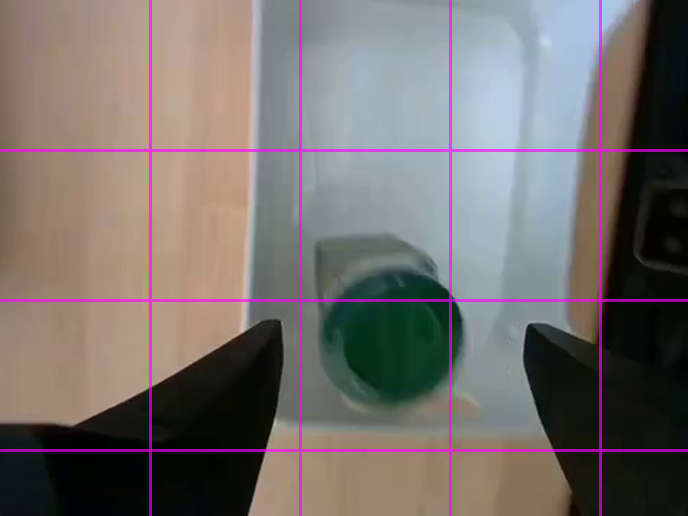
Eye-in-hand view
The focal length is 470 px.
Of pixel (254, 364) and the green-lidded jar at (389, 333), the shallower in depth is pixel (254, 364).
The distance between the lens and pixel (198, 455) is 6 centimetres.
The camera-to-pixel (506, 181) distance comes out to 25 centimetres.
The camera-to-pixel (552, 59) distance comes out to 24 centimetres.
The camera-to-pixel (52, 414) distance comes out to 25 centimetres.
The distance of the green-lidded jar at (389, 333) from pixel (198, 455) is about 8 centimetres.
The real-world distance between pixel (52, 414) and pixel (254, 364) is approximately 22 centimetres.
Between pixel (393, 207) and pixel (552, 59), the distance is 12 centimetres.
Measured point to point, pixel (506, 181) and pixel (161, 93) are 18 centimetres apart.
